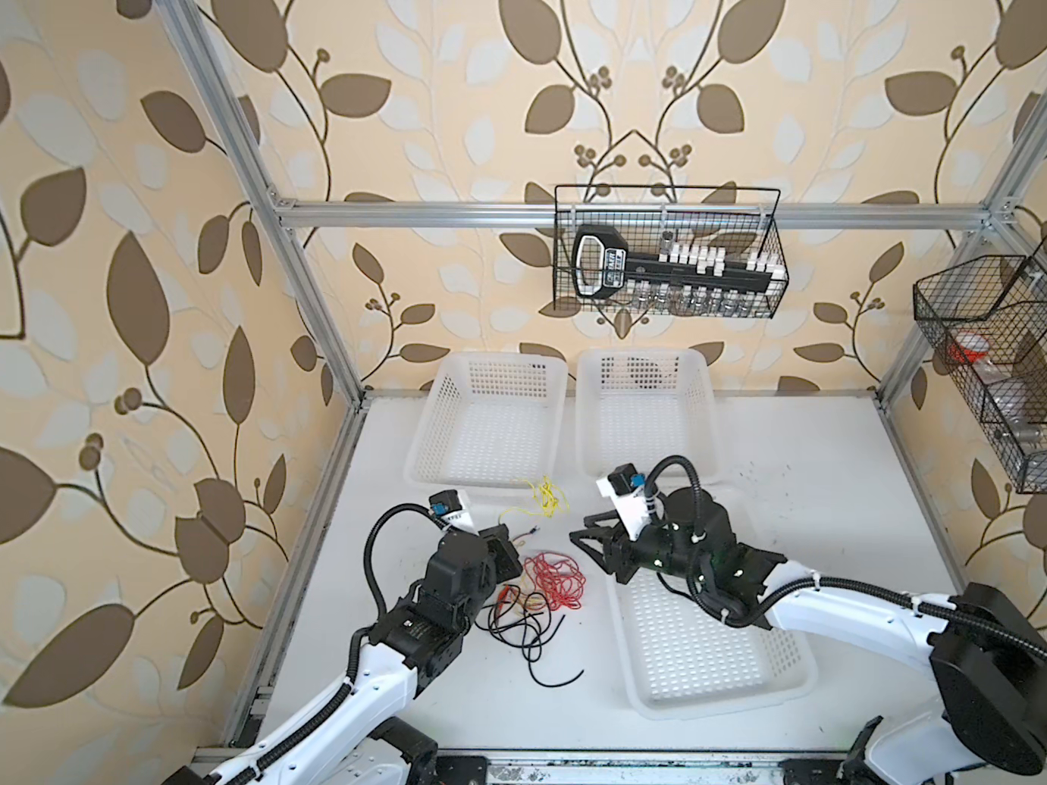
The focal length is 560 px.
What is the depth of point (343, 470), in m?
1.12
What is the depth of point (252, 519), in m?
0.91
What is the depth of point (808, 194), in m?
0.92
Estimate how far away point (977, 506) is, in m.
0.99
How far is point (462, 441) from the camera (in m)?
1.14
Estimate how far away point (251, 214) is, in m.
0.91
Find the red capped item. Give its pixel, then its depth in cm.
(967, 348), 81.7 cm
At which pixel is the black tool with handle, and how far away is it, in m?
(603, 267), 0.857 m
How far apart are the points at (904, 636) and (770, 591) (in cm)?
13.4
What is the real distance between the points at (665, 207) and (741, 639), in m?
0.71
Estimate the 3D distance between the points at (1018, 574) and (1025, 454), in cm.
36.3
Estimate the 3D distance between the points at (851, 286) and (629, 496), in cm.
68.5
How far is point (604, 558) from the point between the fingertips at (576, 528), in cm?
8.3
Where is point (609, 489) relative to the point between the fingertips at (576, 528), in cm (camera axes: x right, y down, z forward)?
4.2, -6.2, -8.8
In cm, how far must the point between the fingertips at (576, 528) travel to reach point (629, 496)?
12.9
